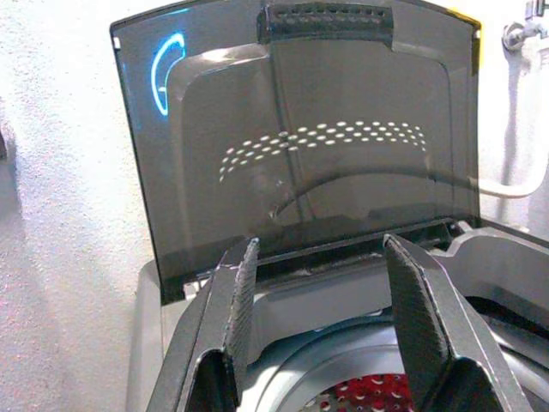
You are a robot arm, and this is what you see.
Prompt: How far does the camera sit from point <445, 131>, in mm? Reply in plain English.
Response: Approximately 453 mm.

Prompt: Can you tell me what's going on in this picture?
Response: Two dark gripper fingers reach toward an open top-loading washing machine with a raised dark see-through lid, set against a white textured wall.

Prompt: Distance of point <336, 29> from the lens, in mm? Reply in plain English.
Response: That's 369 mm.

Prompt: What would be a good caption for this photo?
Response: A robot gripper at the mouth of an open top-loading washing machine.

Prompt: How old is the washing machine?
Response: The photo doesn't show the machine's age, so I can't tell.

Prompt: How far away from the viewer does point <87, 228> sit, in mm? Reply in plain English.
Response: It's 495 mm away.

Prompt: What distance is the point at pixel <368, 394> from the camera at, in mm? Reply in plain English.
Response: 568 mm from the camera.

